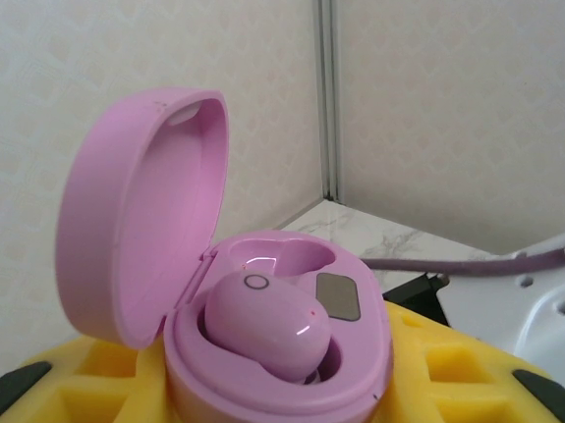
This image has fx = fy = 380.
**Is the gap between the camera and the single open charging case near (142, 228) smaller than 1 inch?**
no

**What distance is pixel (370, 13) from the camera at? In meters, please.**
0.706 meters from the camera.

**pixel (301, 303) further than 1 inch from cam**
yes

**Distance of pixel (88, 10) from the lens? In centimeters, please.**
Pixel (88, 10) sits about 44.5 centimeters away.

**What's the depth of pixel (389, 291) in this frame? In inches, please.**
The camera is 8.2 inches from pixel (389, 291).

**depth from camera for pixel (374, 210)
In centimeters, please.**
Close to 89.9 centimeters.

